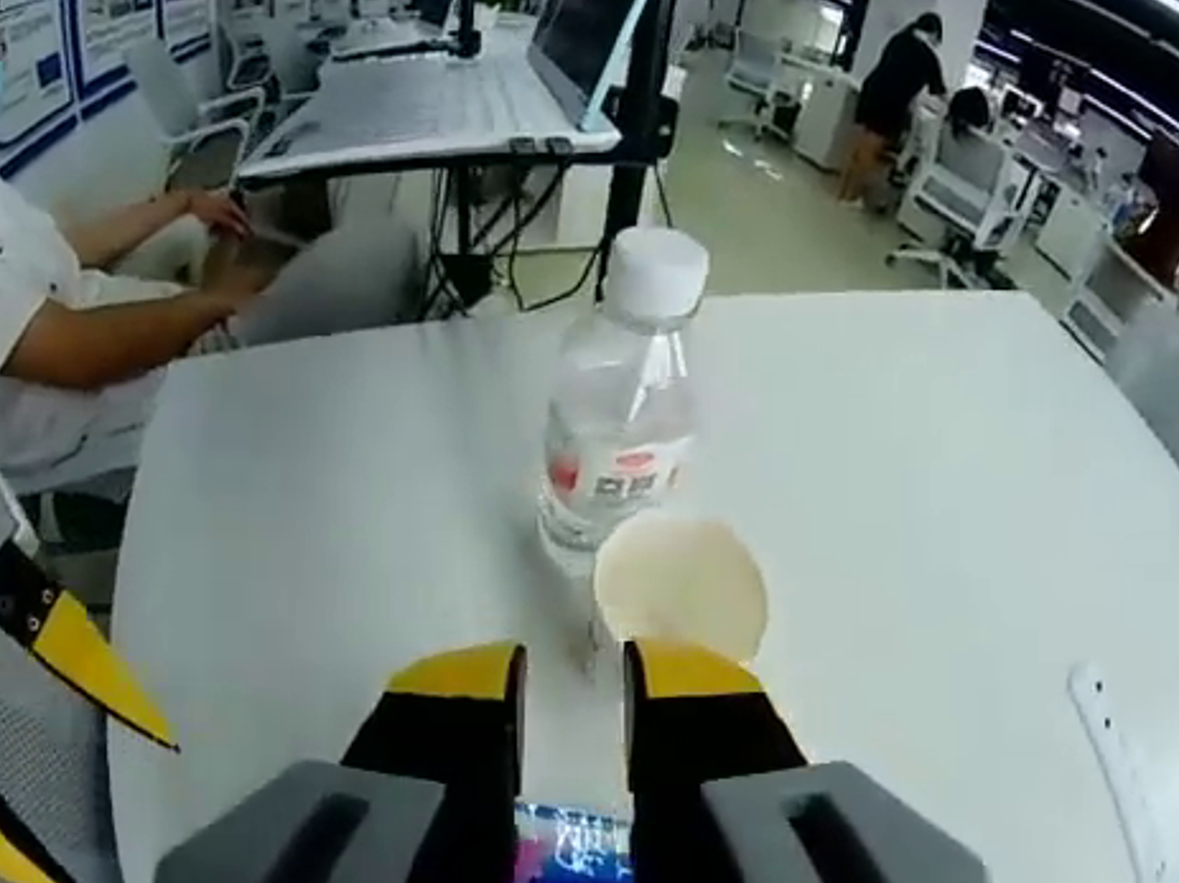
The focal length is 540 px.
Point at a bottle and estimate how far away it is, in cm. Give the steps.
Pixel: (622, 393)
Opposite edges: (554, 394), (694, 406)
Size in pixels = sqrt((694 - 554)^2 + (406 - 394)^2) = 141 px
True size ≈ 5.3 cm
Distance from the camera = focal length * true size / size in pixels = 540 * 5.3 / 141 = 20.3 cm
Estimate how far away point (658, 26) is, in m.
0.383
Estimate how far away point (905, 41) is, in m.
2.212
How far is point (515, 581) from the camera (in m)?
0.267
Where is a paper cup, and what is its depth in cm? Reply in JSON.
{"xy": [673, 576], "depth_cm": 20.4}
